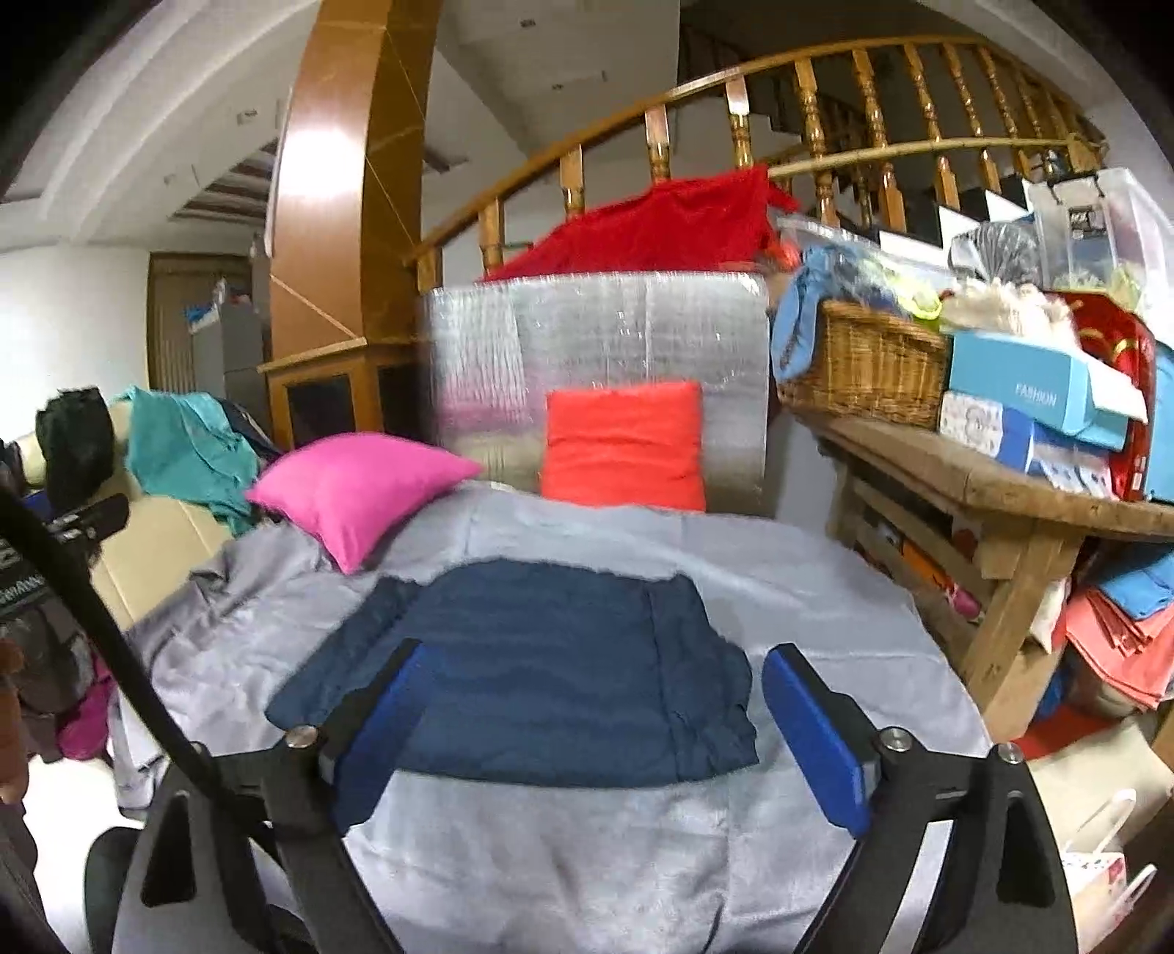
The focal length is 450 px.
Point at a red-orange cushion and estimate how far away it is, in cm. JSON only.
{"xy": [617, 445], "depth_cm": 109.1}
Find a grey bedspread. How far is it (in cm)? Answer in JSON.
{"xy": [731, 862], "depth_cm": 26.3}
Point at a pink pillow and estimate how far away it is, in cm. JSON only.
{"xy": [344, 488], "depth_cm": 73.4}
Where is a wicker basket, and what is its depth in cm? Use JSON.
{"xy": [874, 365], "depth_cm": 66.6}
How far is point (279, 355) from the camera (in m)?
1.049
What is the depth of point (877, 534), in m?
1.042
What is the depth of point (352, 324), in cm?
100.6
